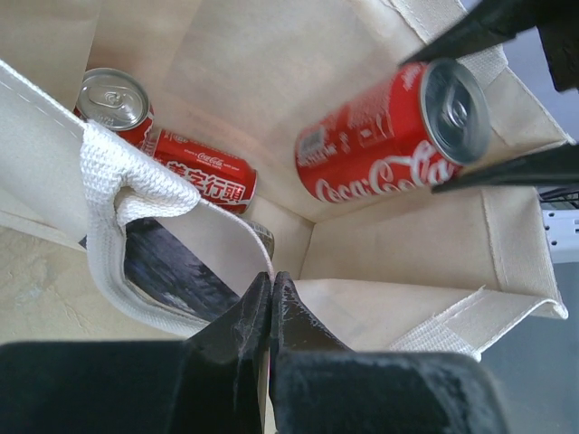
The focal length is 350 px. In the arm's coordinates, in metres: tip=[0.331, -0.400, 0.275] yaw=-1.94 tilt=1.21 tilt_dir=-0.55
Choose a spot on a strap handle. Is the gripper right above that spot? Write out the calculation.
Strap handle: pixel (113, 181)
Spot straight below the gripper: (175, 316)
Gap right in the image ≈ -0.066 m
Gap up in the image ≈ 0.024 m
Image right, in the arm's axes = (cos(yaw), sin(yaw)) = (cos(-1.94), sin(-1.94)) = (-0.361, -0.933)
Image up, in the arm's axes = (-sin(yaw), cos(yaw)) = (0.933, -0.361)
Move = gap right × image right + gap up × image up = -0.066 × (-0.361, -0.933) + 0.024 × (0.933, -0.361) = (0.046, 0.053) m
New position = tip + move = (0.331, -0.400) + (0.046, 0.053) = (0.377, -0.347) m
Length of the move = √(0.046² + 0.053²) = 0.070 m
Lined up (within 0.02 m)? 0.070 ≥ 0.02, so no
